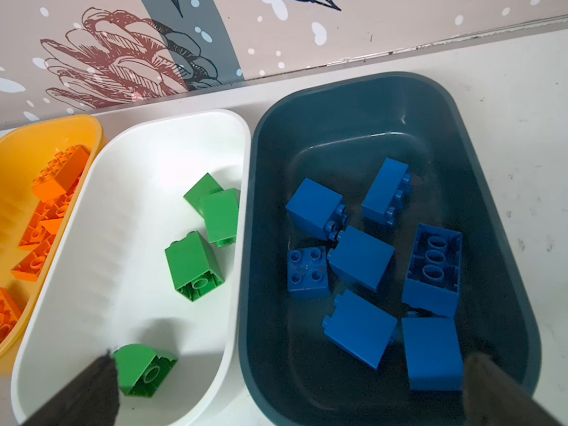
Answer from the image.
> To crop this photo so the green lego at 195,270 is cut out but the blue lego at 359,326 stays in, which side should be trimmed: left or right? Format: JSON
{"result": "left"}
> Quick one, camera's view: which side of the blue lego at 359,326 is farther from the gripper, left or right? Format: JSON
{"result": "right"}
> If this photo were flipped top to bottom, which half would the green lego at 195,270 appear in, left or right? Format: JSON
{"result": "left"}
